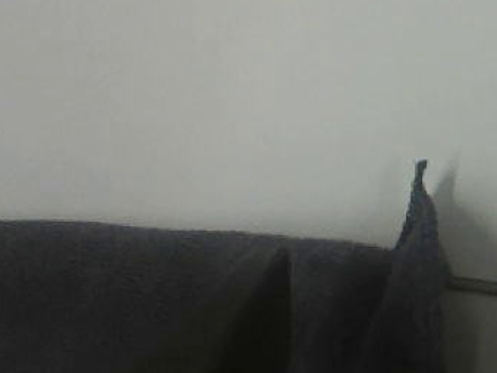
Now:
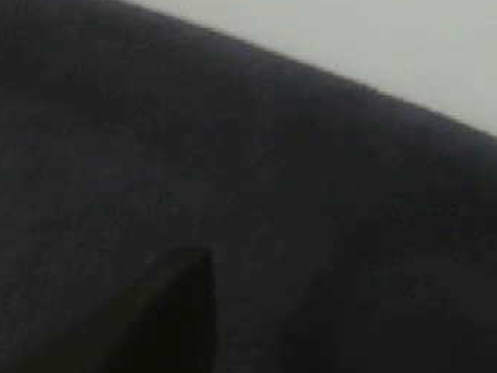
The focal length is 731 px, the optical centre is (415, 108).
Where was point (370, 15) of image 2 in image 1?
[279, 72]
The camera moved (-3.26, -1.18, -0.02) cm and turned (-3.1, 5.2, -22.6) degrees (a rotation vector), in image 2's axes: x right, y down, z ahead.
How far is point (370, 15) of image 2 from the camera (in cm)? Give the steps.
In image 1: (279, 72)
Lens distortion: small
Without the rotation = (279, 72) rotated by (3.1, -5.2, 22.6) degrees = (243, -32)
Parallax in x = 243 - 370 = -127 px
Pixels from centre = 243 - 415 = -172 px
Depth = (focal length * move right - pixels from centre * move ahead) / parallax = (731 * (-3.26) - (-172) * (-0.02)) / (-127) = (-2383.06 - 3.44) / (-127) = -2386.5 / (-127) = 18.8 cm
